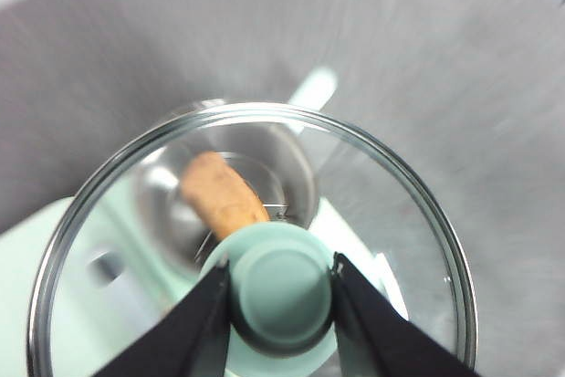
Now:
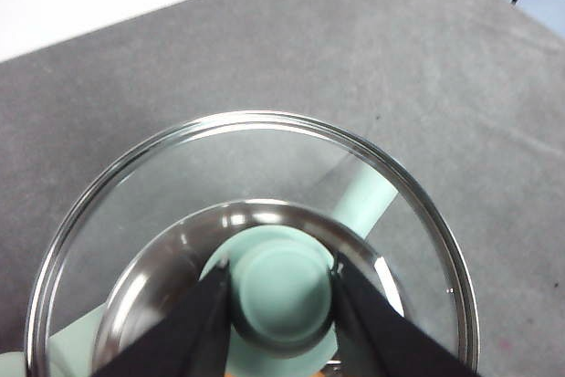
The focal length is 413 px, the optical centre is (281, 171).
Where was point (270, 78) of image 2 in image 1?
[248, 5]
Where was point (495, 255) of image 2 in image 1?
[415, 148]
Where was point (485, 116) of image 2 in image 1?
[428, 37]
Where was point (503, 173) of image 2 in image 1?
[434, 86]
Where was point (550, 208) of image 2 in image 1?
[466, 113]
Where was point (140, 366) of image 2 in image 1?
on the gripper
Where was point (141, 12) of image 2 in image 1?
out of view
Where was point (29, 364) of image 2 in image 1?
moved
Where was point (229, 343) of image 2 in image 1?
moved
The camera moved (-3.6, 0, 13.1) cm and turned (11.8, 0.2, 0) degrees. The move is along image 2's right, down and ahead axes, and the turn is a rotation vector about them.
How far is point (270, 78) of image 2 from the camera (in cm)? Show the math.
In image 1: (248, 5)
Lens distortion: small
With the camera's turn undone = (248, 5) rotated by (-11.8, -0.2, 0) degrees = (248, 97)
Disparity in x = 248 - 270 = -22 px
Pixels from centre = 248 - 281 = -33 px
Depth = (focal length · move right - pixels from centre · move ahead) / disparity = (413 · (-3.6) - (-33) · 13.1) / (-22) = (-1486.8 - (-432.3)) / (-22) = -1054.5 / (-22) = 47.9 cm
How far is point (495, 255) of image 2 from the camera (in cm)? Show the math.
In image 1: (415, 148)
Lens distortion: small
With the camera's turn undone = (415, 148) rotated by (-11.8, -0.2, 0) degrees = (415, 234)
Disparity in x = 415 - 495 = -80 px
Pixels from centre = 415 - 281 = 134 px
Depth = (focal length · move right - pixels from centre · move ahead) / disparity = (413 · (-3.6) - 134 · 13.1) / (-80) = (-1486.8 - 1755.4) / (-80) = -3242.2 / (-80) = 40.5 cm
